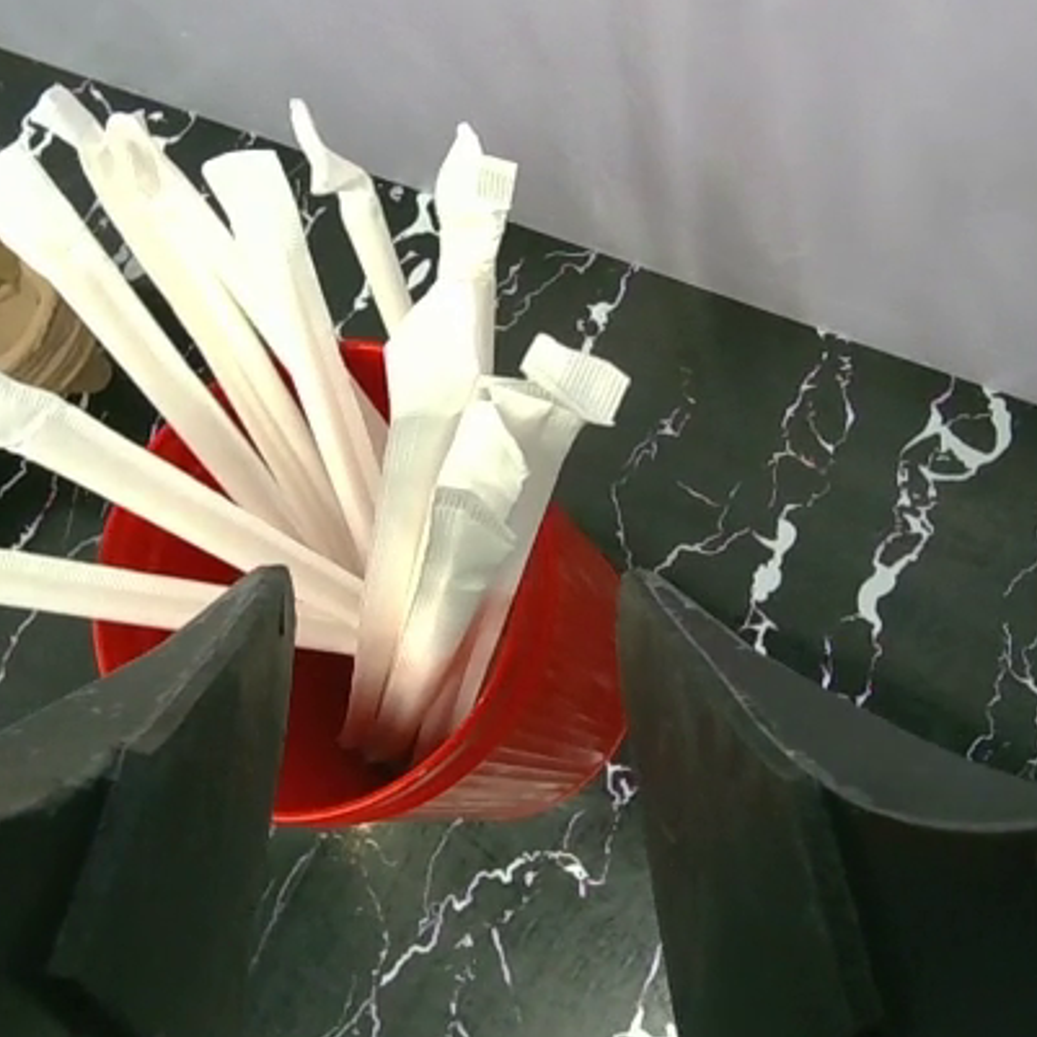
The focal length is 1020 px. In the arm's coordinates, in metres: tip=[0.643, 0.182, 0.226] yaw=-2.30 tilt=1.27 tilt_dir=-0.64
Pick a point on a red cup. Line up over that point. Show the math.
Red cup: at (505, 707)
Spot straight below the gripper: (554, 680)
Offset right in the image ≈ -0.009 m
Offset up in the image ≈ -0.007 m
Image right, in the arm's axes = (cos(yaw), sin(yaw)) = (cos(-2.30), sin(-2.30)) = (-0.666, -0.746)
Image up, in the arm's axes = (-sin(yaw), cos(yaw)) = (0.746, -0.666)
Move = offset right × image right + offset up × image up = -0.009 × (-0.666, -0.746) + (-0.007) × (0.746, -0.666) = (0.001, 0.011) m
Target = tip + move = (0.643, 0.182) + (0.001, 0.011) = (0.644, 0.193) m
Length of the move = √(0.001² + 0.011²) = 0.011 m
Already lined up (within 0.02 m)? 0.011 < 0.02, so yes
